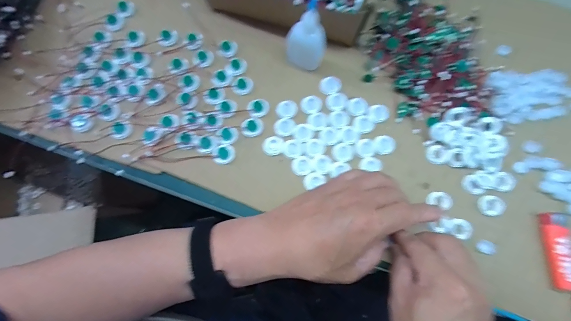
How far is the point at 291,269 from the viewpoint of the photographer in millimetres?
265

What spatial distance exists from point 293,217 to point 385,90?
0.676 feet

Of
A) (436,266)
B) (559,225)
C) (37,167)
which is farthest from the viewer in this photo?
(37,167)

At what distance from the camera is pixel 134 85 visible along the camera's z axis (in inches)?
13.77

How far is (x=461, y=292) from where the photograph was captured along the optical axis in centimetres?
22.9

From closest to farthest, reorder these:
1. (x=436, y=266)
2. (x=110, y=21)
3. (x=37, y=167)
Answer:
(x=436, y=266) → (x=110, y=21) → (x=37, y=167)

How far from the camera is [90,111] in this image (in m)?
0.340

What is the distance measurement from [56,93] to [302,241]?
336 mm

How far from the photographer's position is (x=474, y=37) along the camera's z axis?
38.1 centimetres

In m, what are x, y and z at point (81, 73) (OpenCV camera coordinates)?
(-0.251, -0.107, 0.350)

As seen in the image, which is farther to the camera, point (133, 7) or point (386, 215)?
point (133, 7)

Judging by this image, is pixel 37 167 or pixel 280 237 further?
pixel 37 167

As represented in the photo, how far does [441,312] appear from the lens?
230 millimetres

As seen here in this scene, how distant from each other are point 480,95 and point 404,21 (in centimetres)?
13.3

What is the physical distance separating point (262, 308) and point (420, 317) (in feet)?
0.771

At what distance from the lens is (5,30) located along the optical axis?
1.140ft

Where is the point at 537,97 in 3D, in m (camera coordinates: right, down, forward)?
(0.311, -0.078, 0.352)

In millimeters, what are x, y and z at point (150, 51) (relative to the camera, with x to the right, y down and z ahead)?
(-171, -138, 361)

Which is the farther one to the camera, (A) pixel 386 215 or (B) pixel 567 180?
(B) pixel 567 180

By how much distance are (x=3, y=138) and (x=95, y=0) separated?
2.396 feet

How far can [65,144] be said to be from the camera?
0.331 meters

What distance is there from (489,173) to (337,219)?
210 millimetres

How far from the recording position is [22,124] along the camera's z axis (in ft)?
1.083
